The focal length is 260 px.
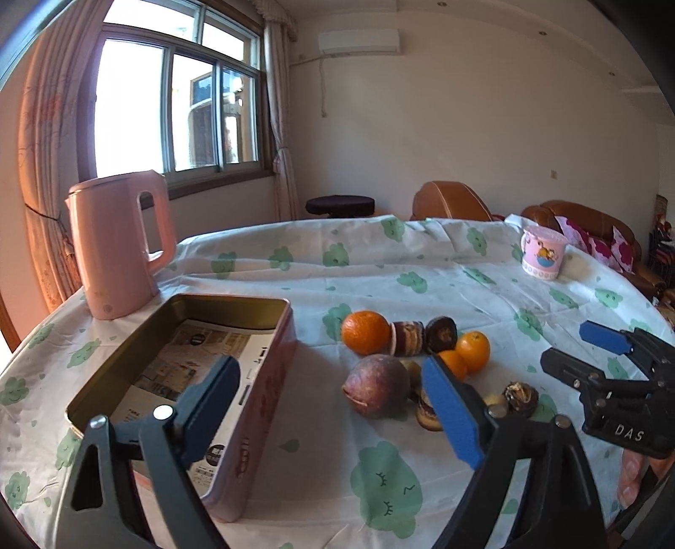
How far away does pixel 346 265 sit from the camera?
17.08 inches

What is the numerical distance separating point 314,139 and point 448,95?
1.443 metres

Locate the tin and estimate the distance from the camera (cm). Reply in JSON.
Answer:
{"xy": [270, 380], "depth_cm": 17.9}

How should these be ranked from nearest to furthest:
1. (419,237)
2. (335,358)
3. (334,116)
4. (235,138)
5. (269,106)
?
1. (335,358)
2. (419,237)
3. (235,138)
4. (269,106)
5. (334,116)

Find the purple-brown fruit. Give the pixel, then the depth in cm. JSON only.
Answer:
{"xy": [375, 391], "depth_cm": 15.9}

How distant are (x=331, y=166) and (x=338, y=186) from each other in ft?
0.716

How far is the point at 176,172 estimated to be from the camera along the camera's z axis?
1185 mm

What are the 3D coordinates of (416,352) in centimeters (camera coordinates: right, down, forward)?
(8.1, 6.0, 22.8)

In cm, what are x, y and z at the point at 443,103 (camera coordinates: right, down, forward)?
(109.0, -177.7, 182.4)

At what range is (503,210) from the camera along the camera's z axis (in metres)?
2.136

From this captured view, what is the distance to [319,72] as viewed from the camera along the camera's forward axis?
192.5 centimetres

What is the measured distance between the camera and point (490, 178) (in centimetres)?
203.5

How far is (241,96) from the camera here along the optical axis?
1669mm

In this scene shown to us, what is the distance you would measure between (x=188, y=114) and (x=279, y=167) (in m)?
1.061

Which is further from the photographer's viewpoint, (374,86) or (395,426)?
(374,86)

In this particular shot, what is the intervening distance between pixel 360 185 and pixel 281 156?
0.824 m

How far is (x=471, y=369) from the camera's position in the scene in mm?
198

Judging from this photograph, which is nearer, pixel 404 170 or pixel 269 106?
pixel 269 106

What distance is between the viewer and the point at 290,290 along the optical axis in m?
0.343
